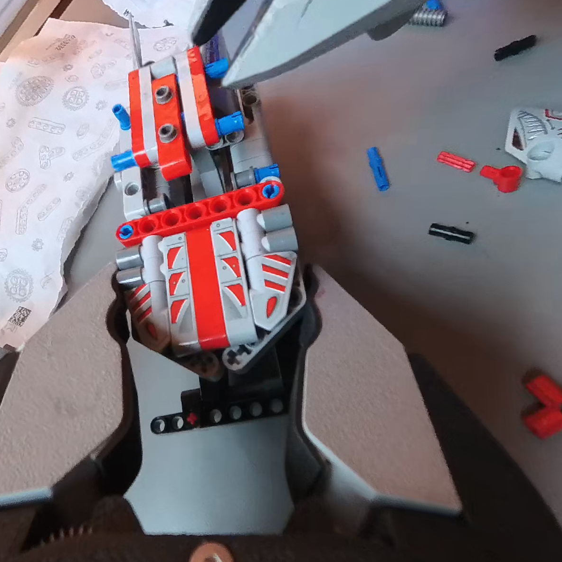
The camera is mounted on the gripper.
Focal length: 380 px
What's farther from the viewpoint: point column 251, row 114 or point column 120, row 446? Point column 251, row 114 is farther.
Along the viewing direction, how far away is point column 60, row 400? Roughly 7.0 centimeters.
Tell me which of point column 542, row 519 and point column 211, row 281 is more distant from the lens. I think point column 211, row 281.
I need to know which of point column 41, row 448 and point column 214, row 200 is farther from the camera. I'd go with point column 214, row 200.
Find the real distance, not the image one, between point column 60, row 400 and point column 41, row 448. Somewhere around 1.1 centimeters.
